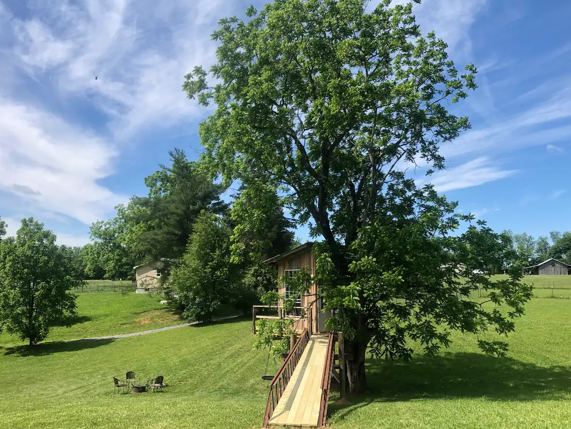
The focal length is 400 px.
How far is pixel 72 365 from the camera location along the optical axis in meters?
22.5

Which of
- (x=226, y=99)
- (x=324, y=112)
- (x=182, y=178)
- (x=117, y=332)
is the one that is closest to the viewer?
(x=324, y=112)

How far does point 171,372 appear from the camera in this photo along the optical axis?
19603 mm

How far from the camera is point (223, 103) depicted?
54.6ft

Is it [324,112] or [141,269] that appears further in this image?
[141,269]

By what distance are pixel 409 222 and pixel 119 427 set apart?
37.1 feet

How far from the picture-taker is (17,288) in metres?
28.7

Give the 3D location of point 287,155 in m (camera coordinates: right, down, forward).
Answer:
(0.09, -2.37, 15.93)

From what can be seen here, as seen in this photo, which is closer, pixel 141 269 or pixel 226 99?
pixel 226 99

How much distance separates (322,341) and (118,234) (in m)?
66.6

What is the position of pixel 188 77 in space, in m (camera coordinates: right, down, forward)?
(-4.22, -6.00, 17.19)

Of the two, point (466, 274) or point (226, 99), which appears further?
point (226, 99)

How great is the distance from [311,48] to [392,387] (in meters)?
13.4

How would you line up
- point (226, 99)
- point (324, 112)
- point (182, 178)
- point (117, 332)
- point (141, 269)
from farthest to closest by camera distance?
point (141, 269)
point (182, 178)
point (117, 332)
point (226, 99)
point (324, 112)

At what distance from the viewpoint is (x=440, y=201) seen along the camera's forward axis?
1448cm

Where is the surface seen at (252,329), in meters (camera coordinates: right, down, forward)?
(-2.36, 8.11, 27.97)

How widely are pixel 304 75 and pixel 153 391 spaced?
14.4m

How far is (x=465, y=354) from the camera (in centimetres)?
1980

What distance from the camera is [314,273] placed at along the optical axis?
1773cm

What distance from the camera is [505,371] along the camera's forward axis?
16.4m

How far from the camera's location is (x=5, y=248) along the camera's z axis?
2941 cm

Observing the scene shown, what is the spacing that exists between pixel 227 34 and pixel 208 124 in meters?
3.74

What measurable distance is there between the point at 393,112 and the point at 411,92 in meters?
0.95
